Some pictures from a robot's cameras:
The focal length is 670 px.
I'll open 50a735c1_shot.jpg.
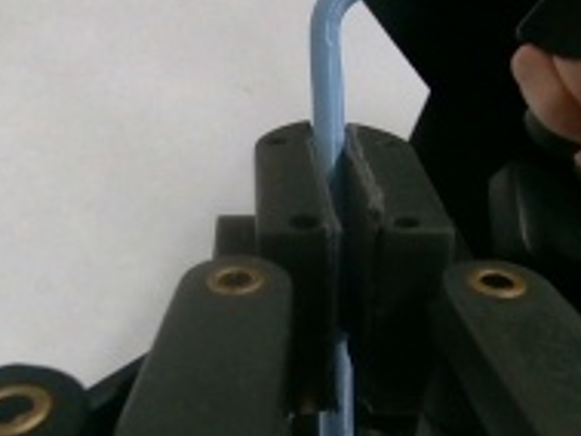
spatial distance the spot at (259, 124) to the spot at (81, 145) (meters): 0.110
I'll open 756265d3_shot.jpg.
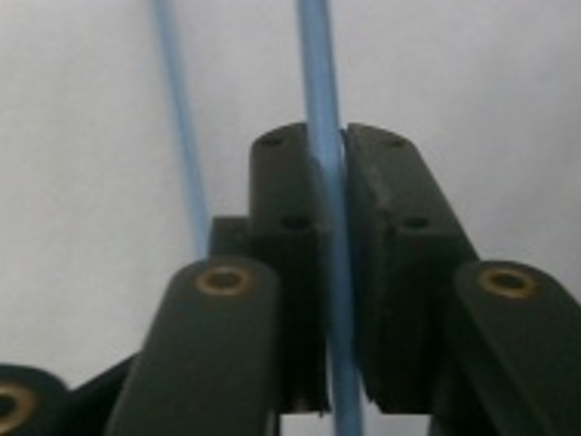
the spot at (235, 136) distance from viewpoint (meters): 0.207
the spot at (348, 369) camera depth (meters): 0.094
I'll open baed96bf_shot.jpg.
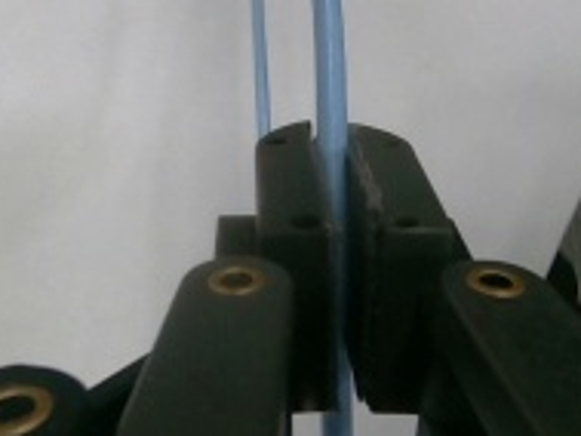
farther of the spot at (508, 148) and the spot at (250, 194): spot at (508, 148)
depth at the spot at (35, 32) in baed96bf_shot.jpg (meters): 0.256
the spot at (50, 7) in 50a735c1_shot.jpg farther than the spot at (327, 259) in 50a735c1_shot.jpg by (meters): 0.163
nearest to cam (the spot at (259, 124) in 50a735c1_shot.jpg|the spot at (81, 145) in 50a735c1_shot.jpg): spot at (81, 145) in 50a735c1_shot.jpg
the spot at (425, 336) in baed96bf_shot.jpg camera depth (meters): 0.087
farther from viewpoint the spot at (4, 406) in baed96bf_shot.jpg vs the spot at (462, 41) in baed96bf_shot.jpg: spot at (462, 41) in baed96bf_shot.jpg
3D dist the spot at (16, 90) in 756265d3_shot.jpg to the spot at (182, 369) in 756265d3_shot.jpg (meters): 0.175
